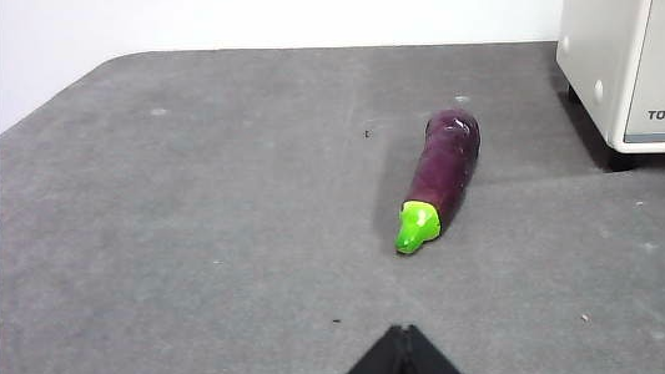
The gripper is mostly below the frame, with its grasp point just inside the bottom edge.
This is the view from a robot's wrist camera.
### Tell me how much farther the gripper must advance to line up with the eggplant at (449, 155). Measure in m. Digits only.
0.289

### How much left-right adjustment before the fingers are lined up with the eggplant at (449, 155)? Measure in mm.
33 to the right

